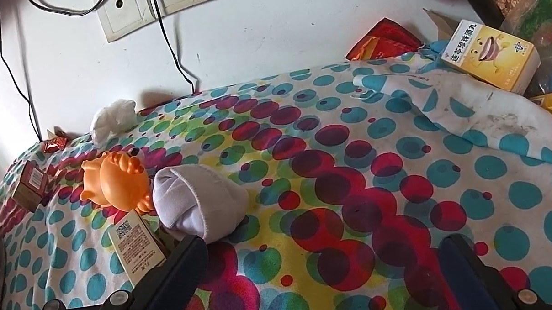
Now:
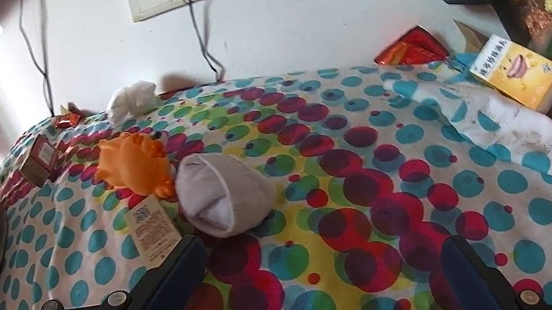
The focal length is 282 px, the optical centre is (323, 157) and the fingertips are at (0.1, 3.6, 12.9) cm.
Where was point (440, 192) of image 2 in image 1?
[413, 184]
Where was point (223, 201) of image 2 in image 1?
[195, 211]
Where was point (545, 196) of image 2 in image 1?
[526, 179]
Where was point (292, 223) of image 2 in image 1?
[265, 227]
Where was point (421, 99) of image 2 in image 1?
[390, 92]
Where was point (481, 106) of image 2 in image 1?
[453, 93]
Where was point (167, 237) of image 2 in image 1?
[146, 249]
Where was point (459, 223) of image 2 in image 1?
[434, 215]
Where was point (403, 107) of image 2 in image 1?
[375, 102]
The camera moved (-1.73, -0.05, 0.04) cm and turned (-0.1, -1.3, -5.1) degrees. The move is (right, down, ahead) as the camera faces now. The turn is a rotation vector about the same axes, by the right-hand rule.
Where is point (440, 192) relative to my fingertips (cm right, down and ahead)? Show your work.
Same point in image 1: (413, 184)
Lens distortion: too large to triangulate
Depth by eye: about 18.0 cm
Right of the camera: about 8.0 cm
Down from the camera: about 2.4 cm
From the fingertips = (right, down, depth) - fingertips = (8.0, 2.4, 18.0) - (0.1, 3.6, 12.9) = (7.9, -1.2, 5.1) cm
Would closing now pinch that exact spot? no
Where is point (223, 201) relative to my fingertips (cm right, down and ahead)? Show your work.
Same point in image 1: (195, 211)
Lens distortion: too large to triangulate
Depth by eye: about 15.3 cm
Right of the camera: about -5.7 cm
Down from the camera: about 2.5 cm
From the fingertips = (right, down, depth) - fingertips = (-5.7, 2.5, 15.3) - (0.1, 3.6, 12.9) = (-5.8, -1.1, 2.4) cm
Would closing now pinch that exact spot? no
